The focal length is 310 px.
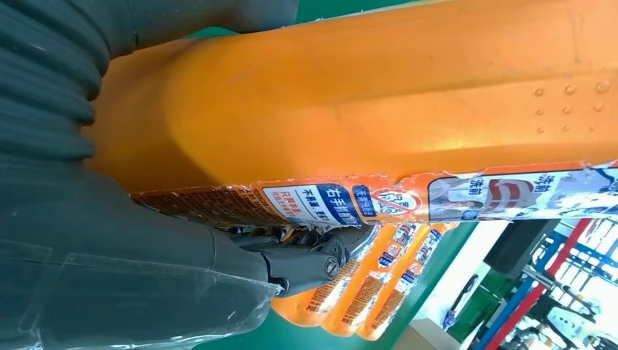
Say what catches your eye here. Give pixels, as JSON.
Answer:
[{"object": "held bottle", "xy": [380, 110]}]

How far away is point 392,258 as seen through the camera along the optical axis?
1.166 ft

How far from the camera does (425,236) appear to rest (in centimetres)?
43.3

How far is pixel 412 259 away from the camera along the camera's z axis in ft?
1.42

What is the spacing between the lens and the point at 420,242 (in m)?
0.43
